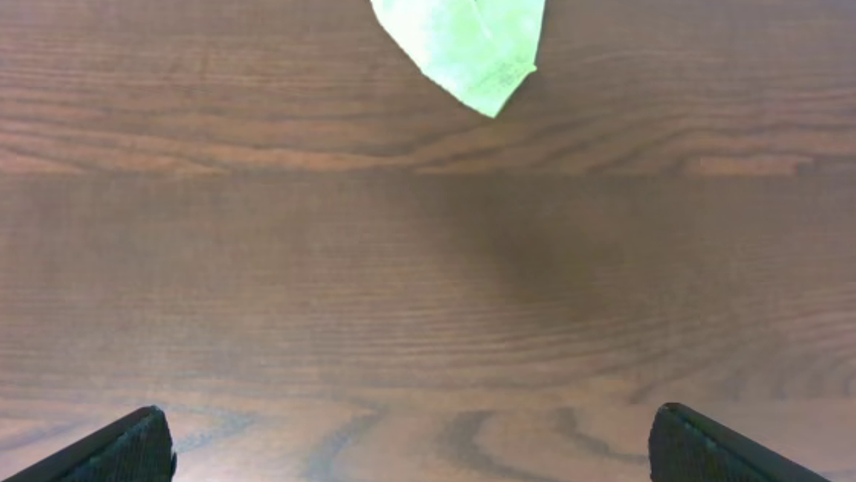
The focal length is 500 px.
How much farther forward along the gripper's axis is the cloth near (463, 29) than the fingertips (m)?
0.374 metres
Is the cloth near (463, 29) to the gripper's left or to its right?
Right
